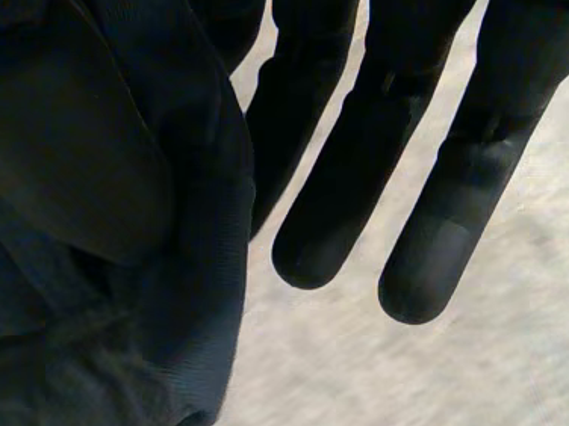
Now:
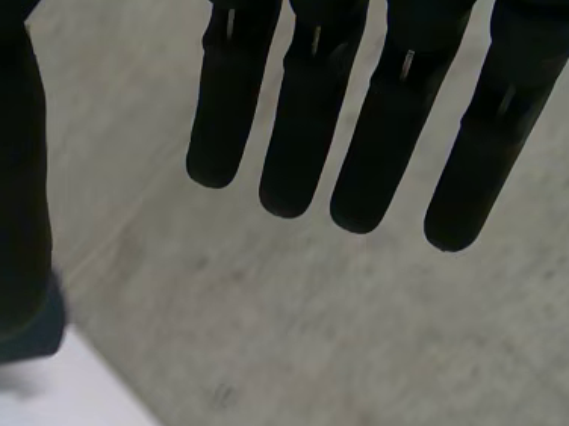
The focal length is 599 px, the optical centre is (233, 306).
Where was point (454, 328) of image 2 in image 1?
[317, 378]
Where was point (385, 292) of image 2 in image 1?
[271, 337]
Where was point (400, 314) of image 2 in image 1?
[279, 358]
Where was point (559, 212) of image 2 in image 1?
hidden
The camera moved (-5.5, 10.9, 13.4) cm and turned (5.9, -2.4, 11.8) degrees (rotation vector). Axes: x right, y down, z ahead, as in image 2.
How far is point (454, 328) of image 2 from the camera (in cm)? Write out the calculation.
Same point in image 1: (317, 378)
Lens distortion: small
Corrected for the turn = (317, 378) rotated by (-5.9, 2.4, -11.8) degrees = (364, 420)
Parallax in y = 420 - 328 = 92 px
Pixels from centre = 420 - 306 = 114 px
Depth = (focal length × move down - pixels from centre × move ahead) / parallax = (599 × 10.9 - 114 × 13.4) / 92 = (6529.1 - 1527.6) / 92 = 5001.5 / 92 = 54.4 cm
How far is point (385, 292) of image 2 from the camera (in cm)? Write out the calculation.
Same point in image 1: (271, 337)
Lens distortion: small
Corrected for the turn = (271, 337) rotated by (-5.9, 2.4, -11.8) degrees = (309, 388)
Parallax in y = 388 - 292 = 96 px
Pixels from centre = 388 - 306 = 82 px
Depth = (focal length × move down - pixels from centre × move ahead) / parallax = (599 × 10.9 - 82 × 13.4) / 96 = (6529.1 - 1098.8) / 96 = 5430.3 / 96 = 56.6 cm
